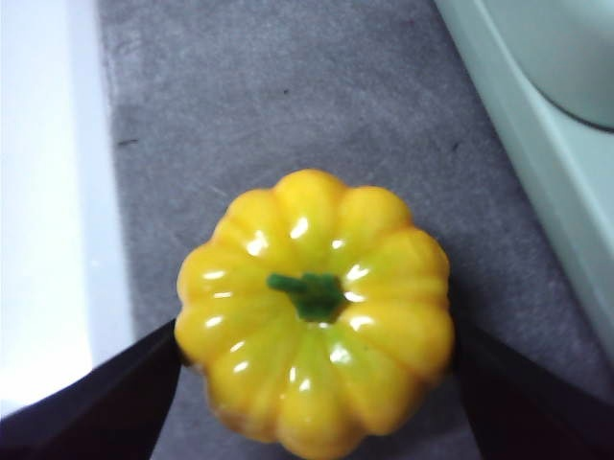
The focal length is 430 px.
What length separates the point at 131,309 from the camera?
0.17m

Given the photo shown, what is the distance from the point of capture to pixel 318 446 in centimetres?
9.3

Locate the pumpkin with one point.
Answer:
[317,307]

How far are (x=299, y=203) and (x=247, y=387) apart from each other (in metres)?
0.05

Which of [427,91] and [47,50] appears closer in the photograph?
[427,91]

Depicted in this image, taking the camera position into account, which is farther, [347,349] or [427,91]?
[427,91]

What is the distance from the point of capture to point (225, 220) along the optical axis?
0.382ft

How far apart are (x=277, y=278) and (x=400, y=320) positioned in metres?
0.03

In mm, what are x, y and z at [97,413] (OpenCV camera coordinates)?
(-40, 34, 80)

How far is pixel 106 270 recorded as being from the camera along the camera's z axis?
6.99 inches

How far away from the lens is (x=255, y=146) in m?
0.19

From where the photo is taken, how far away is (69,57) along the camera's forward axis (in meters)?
0.22

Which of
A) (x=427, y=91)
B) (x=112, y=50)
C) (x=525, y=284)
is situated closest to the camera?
(x=525, y=284)

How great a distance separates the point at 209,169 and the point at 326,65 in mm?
72

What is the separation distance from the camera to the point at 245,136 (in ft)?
0.63

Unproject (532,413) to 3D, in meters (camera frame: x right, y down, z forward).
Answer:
(0.040, 0.034, 0.079)

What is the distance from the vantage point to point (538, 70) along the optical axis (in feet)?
0.37

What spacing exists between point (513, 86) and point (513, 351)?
75 mm
